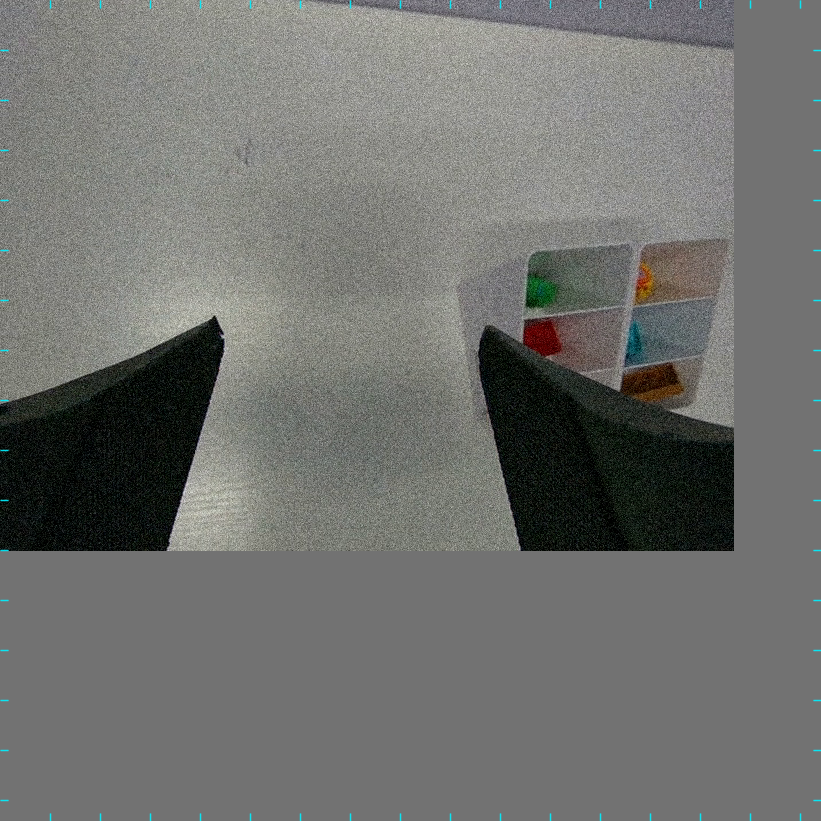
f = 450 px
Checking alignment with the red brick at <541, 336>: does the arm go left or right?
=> Right
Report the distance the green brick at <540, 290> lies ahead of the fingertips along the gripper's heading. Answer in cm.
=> 18.4 centimeters
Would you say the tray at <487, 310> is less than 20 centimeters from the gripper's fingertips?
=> No
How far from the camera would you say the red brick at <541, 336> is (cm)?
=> 43.6 centimeters
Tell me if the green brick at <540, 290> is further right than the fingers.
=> Yes
